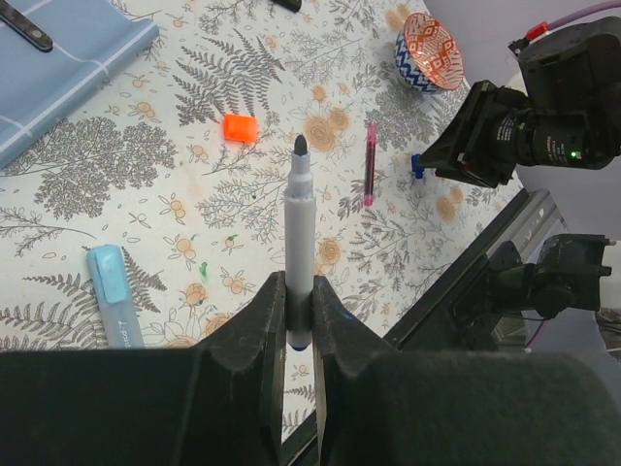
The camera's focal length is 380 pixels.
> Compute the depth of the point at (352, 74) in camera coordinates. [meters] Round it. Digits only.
0.51
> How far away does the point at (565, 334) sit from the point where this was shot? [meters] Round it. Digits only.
0.62
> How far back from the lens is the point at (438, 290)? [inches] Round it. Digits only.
19
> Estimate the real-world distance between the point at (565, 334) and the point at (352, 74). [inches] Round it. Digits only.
21
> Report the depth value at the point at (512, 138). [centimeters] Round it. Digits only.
38
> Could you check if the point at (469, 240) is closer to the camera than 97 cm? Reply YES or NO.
YES
